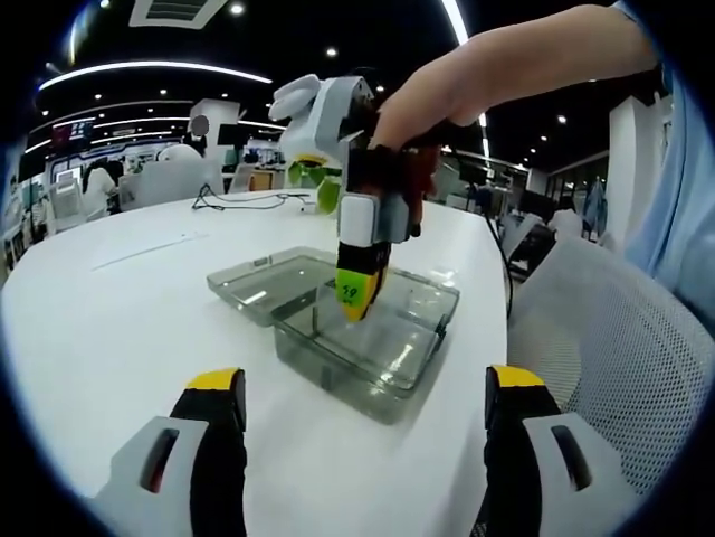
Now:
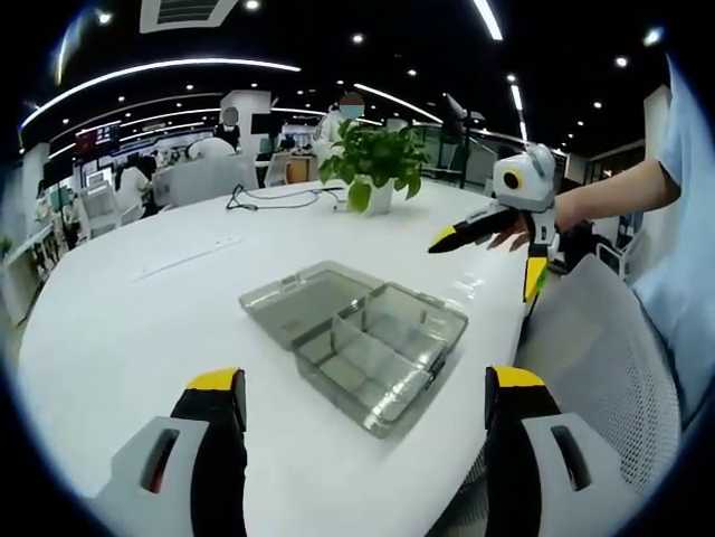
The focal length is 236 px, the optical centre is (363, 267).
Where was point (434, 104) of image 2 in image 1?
hidden
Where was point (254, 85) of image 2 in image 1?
[224, 95]
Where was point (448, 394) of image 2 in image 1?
[451, 370]
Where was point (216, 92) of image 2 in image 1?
[187, 100]
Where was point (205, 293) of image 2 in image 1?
[168, 279]
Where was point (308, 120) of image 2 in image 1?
[273, 135]
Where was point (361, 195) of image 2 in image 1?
[330, 194]
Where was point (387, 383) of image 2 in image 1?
[382, 363]
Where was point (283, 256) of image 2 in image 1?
[252, 247]
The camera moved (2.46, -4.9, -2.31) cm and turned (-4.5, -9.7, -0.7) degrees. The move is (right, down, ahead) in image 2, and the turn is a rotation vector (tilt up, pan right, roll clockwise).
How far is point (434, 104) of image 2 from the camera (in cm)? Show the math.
In image 1: hidden, so can't triangulate
Depth by eye ≈ 412.7 cm
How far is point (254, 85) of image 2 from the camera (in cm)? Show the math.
In image 1: (224, 95)
Lens distortion: too large to triangulate
Depth by eye ≈ 349.1 cm
